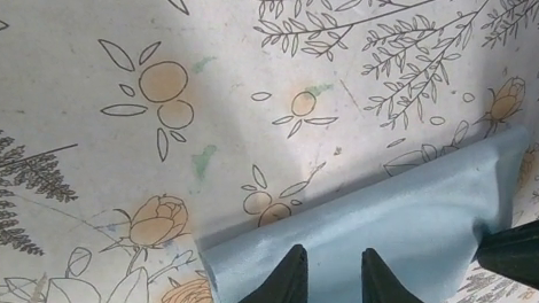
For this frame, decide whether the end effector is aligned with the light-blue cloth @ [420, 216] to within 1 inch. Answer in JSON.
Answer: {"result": false}
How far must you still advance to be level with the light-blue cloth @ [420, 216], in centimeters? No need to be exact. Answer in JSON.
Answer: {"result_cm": 4}
